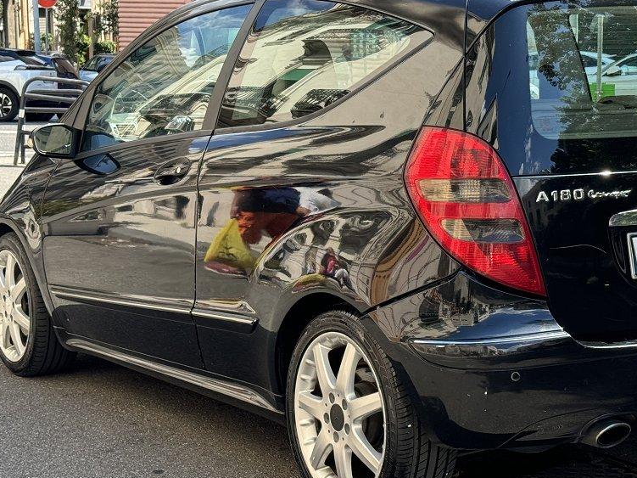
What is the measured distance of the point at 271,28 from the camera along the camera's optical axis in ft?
14.8

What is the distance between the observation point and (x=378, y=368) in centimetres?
374

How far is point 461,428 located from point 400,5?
1303mm

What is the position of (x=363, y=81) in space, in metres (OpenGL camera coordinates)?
(0.14, 0.48, -3.99)

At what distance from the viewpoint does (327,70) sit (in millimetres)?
4163

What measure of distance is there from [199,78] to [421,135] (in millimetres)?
1301

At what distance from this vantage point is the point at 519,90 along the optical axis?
11.8 feet

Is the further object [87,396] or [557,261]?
[87,396]

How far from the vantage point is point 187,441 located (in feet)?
16.4

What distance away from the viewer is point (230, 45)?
463 cm

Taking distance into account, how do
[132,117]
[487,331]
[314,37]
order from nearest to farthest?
[487,331], [314,37], [132,117]

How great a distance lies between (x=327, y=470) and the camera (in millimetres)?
4128

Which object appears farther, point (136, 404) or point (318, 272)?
point (136, 404)

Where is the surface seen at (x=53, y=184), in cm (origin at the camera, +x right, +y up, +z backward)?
(-111, 23, -557)

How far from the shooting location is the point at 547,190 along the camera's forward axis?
3.56 m

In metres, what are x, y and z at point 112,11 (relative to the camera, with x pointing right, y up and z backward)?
(-7.67, 8.48, -49.43)

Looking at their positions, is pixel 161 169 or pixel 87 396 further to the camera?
pixel 87 396

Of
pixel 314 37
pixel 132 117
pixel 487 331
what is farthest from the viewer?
pixel 132 117

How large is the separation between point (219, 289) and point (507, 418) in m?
1.25

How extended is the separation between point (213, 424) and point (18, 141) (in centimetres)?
1164

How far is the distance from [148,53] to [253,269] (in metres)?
1.40

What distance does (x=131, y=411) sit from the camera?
17.9 feet

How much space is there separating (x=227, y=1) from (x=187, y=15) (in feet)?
0.94
